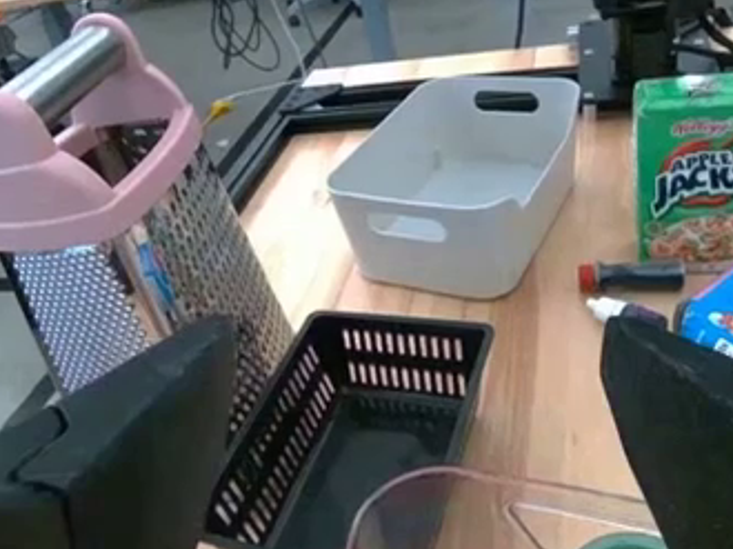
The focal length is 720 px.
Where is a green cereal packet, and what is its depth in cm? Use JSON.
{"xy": [705, 114], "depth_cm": 41.8}
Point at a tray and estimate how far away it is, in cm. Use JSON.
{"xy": [365, 410], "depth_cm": 43.1}
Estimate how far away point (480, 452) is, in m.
0.392
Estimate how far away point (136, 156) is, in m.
0.391
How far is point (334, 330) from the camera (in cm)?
42.9
